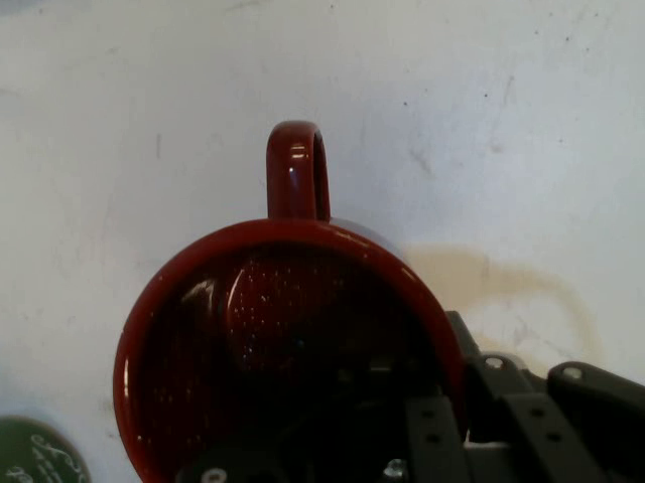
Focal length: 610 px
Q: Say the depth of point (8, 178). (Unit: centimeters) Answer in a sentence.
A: Point (8, 178) sits 28.4 centimeters from the camera.
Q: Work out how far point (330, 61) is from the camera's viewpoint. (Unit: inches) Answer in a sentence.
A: Relative to the camera, point (330, 61) sits at a depth of 10.4 inches.
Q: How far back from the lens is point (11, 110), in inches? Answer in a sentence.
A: Along the camera's viewing axis, point (11, 110) is 11.1 inches out.
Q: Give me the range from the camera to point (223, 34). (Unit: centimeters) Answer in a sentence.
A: The estimated depth of point (223, 34) from the camera is 26.9 centimeters.
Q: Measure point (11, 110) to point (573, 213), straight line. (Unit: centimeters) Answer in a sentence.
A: Point (11, 110) and point (573, 213) are 25.3 centimeters apart.
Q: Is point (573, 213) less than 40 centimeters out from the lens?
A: Yes.
